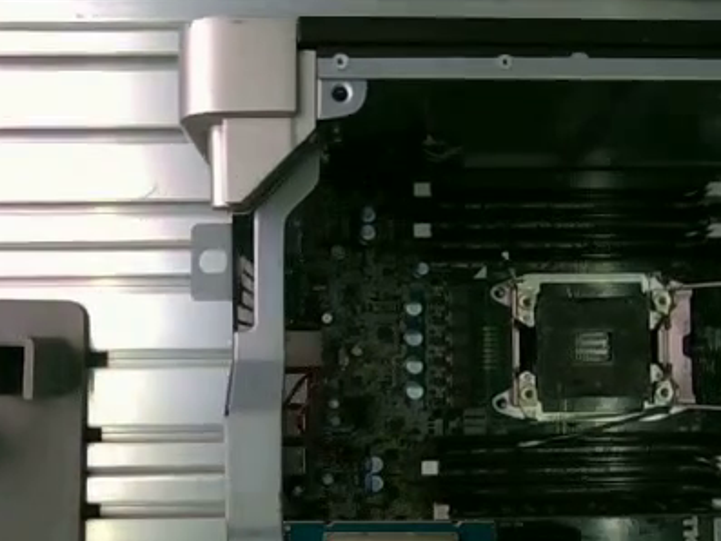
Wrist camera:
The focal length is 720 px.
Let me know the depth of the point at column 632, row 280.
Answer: The point at column 632, row 280 sits 37.1 centimetres from the camera.
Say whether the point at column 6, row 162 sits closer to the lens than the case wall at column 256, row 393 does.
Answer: No.
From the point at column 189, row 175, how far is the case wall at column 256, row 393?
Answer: Measured point to point, the point at column 189, row 175 and the case wall at column 256, row 393 are 20.1 centimetres apart.
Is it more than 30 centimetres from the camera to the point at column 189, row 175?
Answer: Yes.
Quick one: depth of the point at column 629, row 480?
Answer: Seen from the camera, the point at column 629, row 480 lies at a depth of 35.8 centimetres.
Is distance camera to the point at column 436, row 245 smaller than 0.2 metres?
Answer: No.
